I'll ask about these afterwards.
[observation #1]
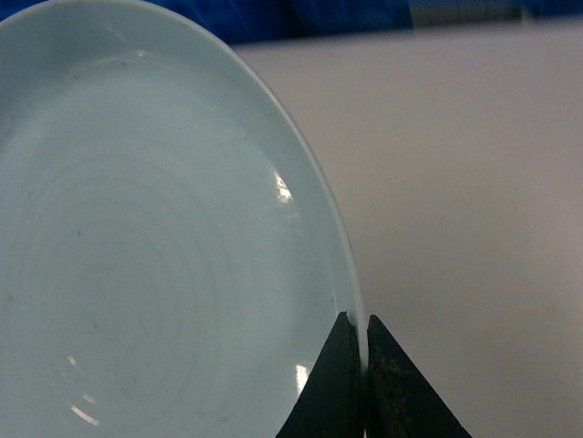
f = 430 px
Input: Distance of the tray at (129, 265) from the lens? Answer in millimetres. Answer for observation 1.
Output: 132 millimetres
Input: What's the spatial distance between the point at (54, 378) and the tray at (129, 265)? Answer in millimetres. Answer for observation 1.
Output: 51 millimetres
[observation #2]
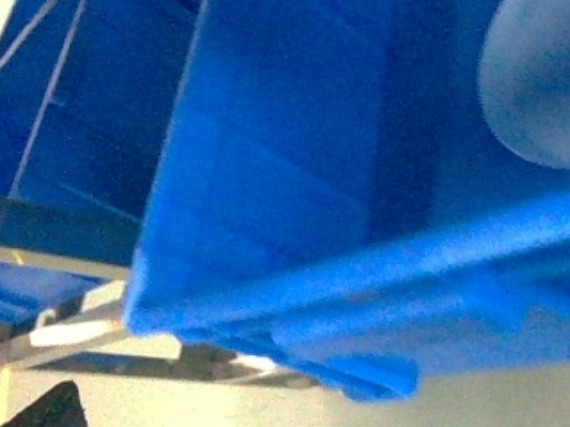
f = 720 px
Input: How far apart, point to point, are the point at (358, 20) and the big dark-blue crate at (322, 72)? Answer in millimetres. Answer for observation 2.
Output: 69 millimetres
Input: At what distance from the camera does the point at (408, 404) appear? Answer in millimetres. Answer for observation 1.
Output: 69 millimetres
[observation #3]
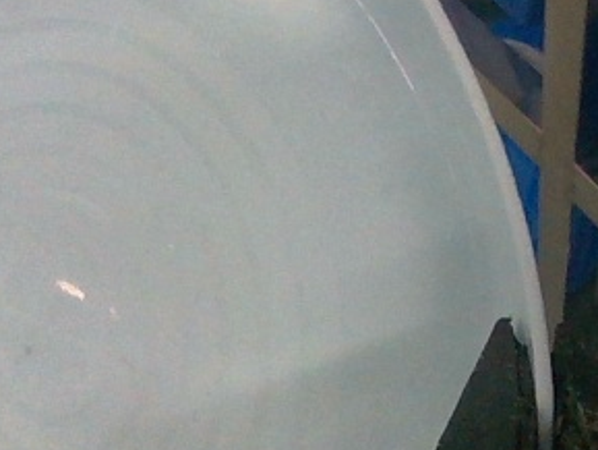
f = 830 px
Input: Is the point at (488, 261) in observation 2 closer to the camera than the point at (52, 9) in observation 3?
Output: no
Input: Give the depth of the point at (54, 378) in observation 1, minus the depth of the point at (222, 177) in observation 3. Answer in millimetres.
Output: 20 millimetres
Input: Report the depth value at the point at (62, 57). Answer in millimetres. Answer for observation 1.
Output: 136 millimetres
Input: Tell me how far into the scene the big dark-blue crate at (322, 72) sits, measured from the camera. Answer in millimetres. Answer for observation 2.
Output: 507 millimetres
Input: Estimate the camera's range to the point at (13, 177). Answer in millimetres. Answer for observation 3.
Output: 145 millimetres
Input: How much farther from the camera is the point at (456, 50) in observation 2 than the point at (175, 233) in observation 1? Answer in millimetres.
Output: 396 millimetres
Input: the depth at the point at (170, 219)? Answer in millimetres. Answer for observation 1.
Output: 127 millimetres
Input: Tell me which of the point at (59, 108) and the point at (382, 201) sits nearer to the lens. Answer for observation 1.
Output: the point at (59, 108)
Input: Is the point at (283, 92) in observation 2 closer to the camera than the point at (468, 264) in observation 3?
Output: no
